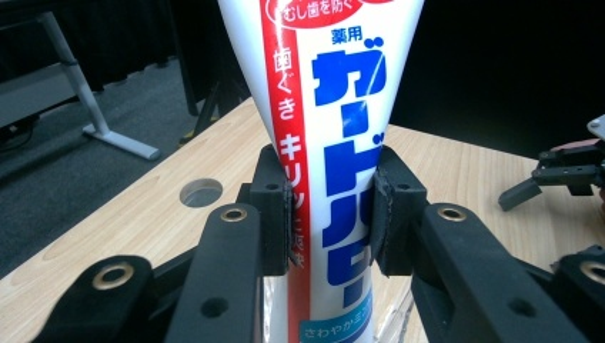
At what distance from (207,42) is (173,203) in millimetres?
1072

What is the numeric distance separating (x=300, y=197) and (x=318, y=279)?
2.8 cm

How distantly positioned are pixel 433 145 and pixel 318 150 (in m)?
0.392

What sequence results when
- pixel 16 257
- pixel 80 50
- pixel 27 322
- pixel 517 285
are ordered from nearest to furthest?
pixel 517 285, pixel 27 322, pixel 16 257, pixel 80 50

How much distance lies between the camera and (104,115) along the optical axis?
1720mm

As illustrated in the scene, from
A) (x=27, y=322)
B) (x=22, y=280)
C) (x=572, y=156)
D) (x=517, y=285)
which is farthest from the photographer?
(x=572, y=156)

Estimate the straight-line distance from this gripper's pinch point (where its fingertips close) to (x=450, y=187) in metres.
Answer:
0.306

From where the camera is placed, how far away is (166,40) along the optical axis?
86.38 inches

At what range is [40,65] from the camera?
1.393 m

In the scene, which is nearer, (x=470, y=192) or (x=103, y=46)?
(x=470, y=192)

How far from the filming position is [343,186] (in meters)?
0.087

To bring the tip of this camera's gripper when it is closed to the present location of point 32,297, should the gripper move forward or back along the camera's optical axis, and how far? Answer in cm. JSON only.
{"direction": "forward", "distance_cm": 14.9}

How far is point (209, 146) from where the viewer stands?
428mm

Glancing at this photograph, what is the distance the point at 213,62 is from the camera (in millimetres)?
1291

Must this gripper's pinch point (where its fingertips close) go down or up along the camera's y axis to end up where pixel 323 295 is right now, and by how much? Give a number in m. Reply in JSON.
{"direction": "down", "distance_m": 0.037}

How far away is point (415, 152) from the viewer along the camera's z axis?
0.420m

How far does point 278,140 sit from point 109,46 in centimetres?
223.0

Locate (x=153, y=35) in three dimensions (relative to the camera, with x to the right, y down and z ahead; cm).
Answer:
(-101.2, -92.6, 208.5)

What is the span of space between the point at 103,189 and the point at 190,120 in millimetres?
577

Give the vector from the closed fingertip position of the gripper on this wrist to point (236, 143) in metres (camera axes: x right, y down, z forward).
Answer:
(-0.103, -0.041, 0.321)

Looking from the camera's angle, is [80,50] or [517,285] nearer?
[517,285]

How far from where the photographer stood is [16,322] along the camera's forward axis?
0.805 ft

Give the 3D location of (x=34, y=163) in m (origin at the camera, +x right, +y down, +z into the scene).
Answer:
(-1.223, -0.037, 1.403)

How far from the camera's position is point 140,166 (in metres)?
1.387

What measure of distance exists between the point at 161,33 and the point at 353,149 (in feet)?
8.113

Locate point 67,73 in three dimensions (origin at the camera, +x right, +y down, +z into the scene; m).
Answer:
(-1.013, -0.423, 1.323)
